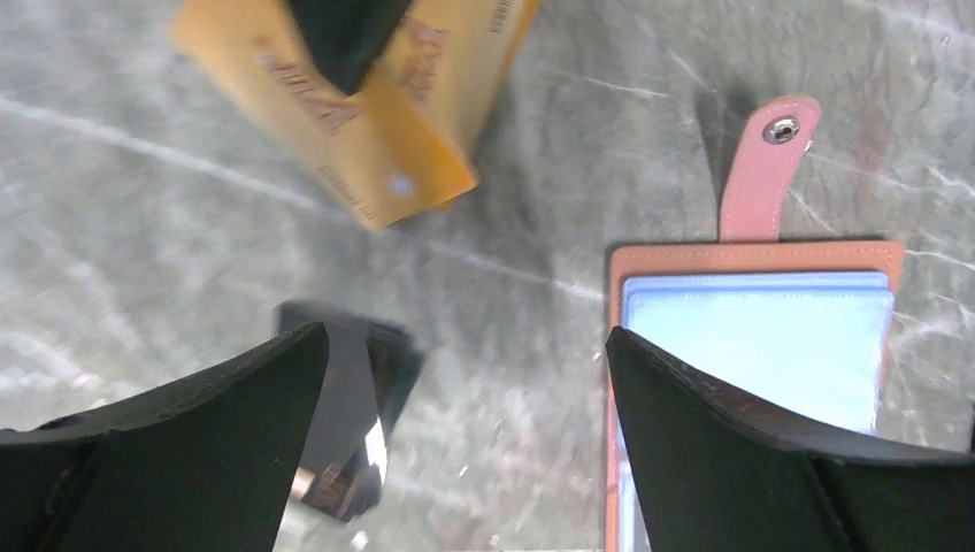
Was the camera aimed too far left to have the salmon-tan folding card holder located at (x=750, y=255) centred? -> yes
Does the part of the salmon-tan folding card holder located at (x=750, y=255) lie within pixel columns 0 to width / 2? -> no
